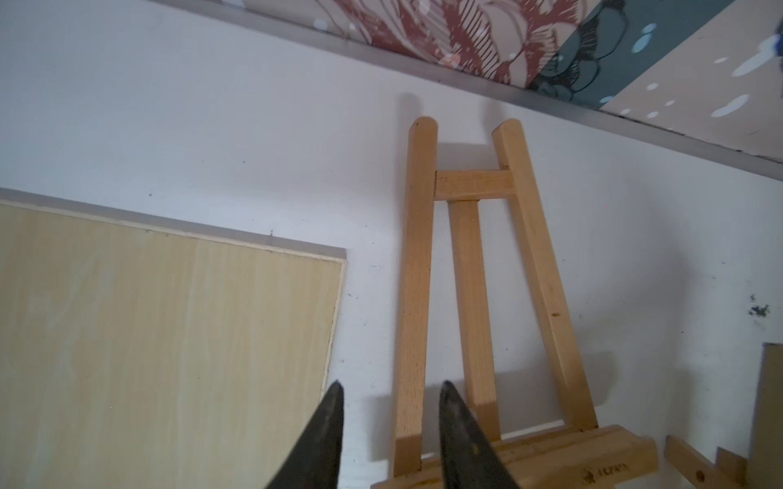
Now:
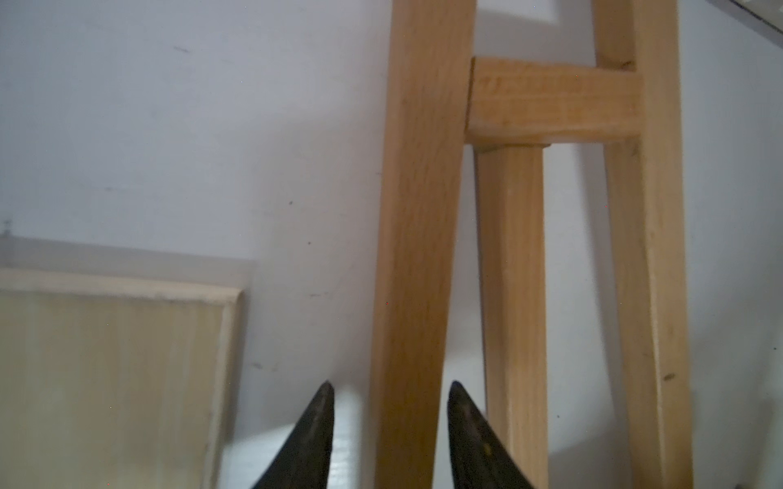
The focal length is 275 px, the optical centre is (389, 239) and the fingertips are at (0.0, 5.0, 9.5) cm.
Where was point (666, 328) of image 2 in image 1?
[547, 287]
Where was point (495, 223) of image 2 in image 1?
[455, 234]
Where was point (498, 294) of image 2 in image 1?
[459, 268]
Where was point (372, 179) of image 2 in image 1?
[399, 216]
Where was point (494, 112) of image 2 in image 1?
[445, 189]
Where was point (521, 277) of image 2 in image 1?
[469, 259]
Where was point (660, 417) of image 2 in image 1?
[554, 339]
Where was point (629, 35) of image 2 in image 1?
[505, 155]
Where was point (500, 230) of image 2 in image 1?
[458, 237]
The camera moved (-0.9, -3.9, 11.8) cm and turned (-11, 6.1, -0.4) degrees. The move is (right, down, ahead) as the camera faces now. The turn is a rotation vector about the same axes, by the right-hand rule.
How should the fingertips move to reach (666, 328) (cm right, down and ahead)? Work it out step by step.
Same point in image 1: (547, 287)
Lens distortion: small
Without the rotation = (547, 287) rotated by (11, -6.1, 0.4) degrees = (508, 234)
Parallax in x = 508 - 666 = -158 px
Pixels from centre = 508 - 389 = 119 px
Depth = (focal length × move right - pixels from centre × move ahead) / parallax = (275 × (-0.9) - 119 × 11.8) / (-158) = (-247.5 - 1404.2) / (-158) = -1651.7 / (-158) = 10.5 cm
Right of the camera ≈ 10.6 cm
Down from the camera ≈ 3.2 cm
Offset = (right, down, depth) - fingertips = (10.6, 3.2, 10.5) - (0.0, 5.0, 9.5) = (10.6, -1.8, 1.0) cm
Between the fingers? no
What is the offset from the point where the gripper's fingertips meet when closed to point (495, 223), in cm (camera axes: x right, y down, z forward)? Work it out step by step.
Same point in image 1: (455, 234)
Lens distortion: small
Without the rotation = (455, 234) rotated by (11, -6.1, 0.4) degrees = (426, 181)
Parallax in x = 426 - 495 = -69 px
Pixels from centre = 426 - 389 = 37 px
Depth = (focal length × move right - pixels from centre × move ahead) / parallax = (275 × (-0.9) - 37 × 11.8) / (-69) = (-247.5 - 436.6) / (-69) = -684.1 / (-69) = 9.9 cm
Right of the camera = (x - centre x) × depth / focal length = (495 - 389) × 9.9 / 275 = 3.8 cm
Down from the camera = (y - centre y) × depth / focal length = (223 - 239) × 9.9 / 275 = -0.6 cm
Offset = (right, down, depth) - fingertips = (3.8, -0.6, 9.9) - (0.0, 5.0, 9.5) = (3.8, -5.6, 0.4) cm
Between the fingers? no
